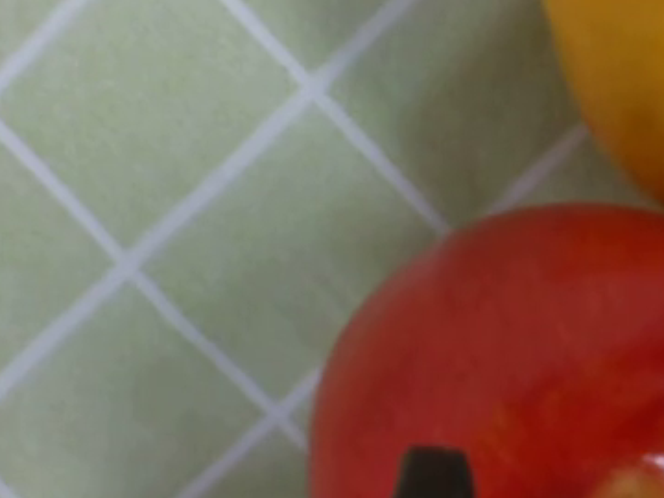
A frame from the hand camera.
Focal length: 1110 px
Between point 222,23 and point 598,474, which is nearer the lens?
point 598,474
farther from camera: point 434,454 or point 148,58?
point 148,58
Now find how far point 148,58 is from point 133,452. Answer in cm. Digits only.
7.6
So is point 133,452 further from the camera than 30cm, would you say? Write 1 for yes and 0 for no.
0
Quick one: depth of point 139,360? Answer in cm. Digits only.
21.7
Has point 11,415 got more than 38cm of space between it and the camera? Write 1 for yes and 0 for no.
0
